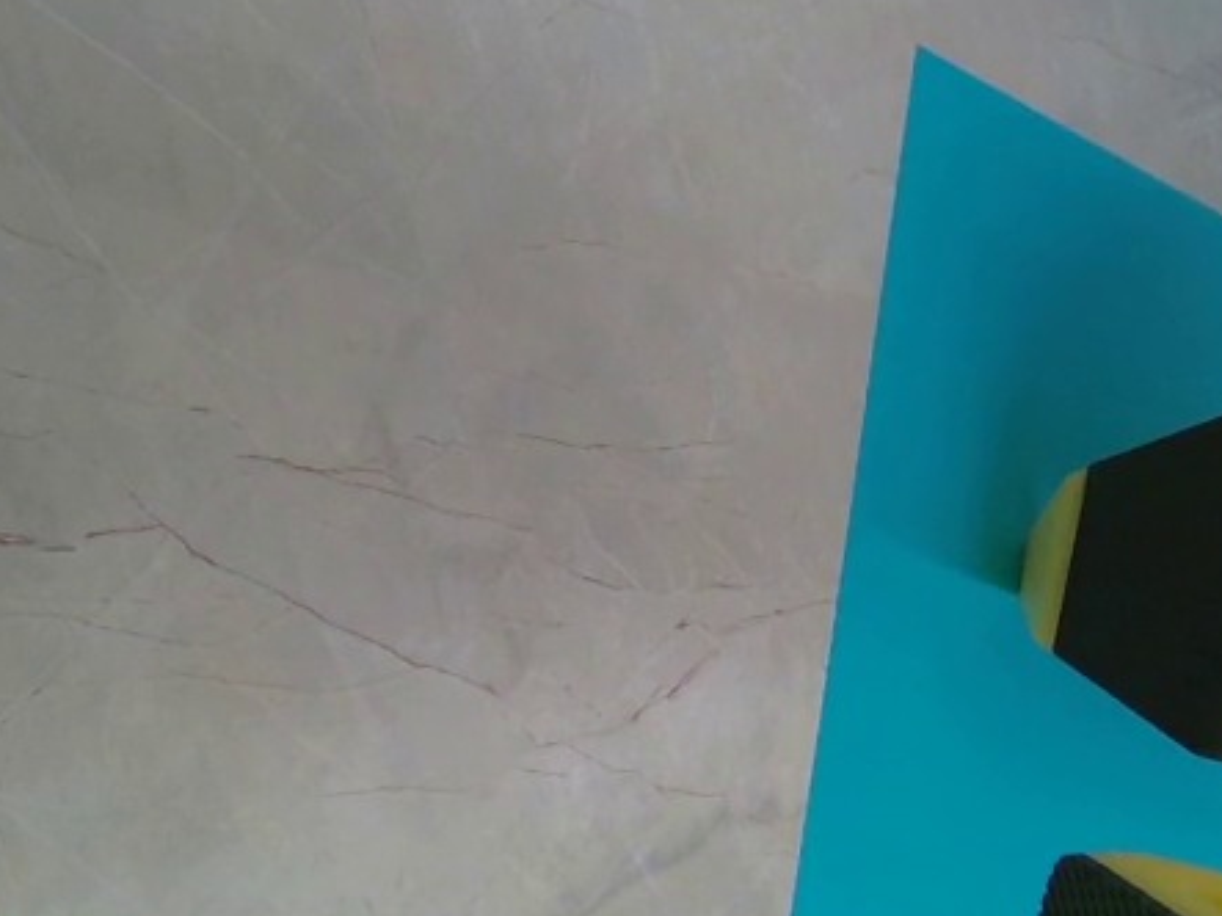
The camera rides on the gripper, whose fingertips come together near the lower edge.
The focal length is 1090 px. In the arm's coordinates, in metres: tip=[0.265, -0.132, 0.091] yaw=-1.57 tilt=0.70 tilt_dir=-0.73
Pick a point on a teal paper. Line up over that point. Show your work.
Teal paper: at (1074, 313)
Going straight down, the gripper lands at: (252, 766)
Gap right in the image ≈ 0.187 m
Gap up in the image ≈ 0.084 m
Image right, in the arm's axes = (cos(yaw), sin(yaw)) = (cos(-1.57), sin(-1.57)) = (0.001, -1.000)
Image up, in the arm's axes = (-sin(yaw), cos(yaw)) = (1.000, 0.001)
Move = gap right · image right + gap up · image up = 0.187 · (0.001, -1.000) + 0.084 · (1.000, 0.001) = (0.084, -0.187) m
New position = tip + move = (0.265, -0.132) + (0.084, -0.187) = (0.349, -0.319) m
Distance to move = √(0.084² + (-0.187)²) = 0.205 m
Lined up before the move (within 0.02 m)? 0.205 ≥ 0.02, so no
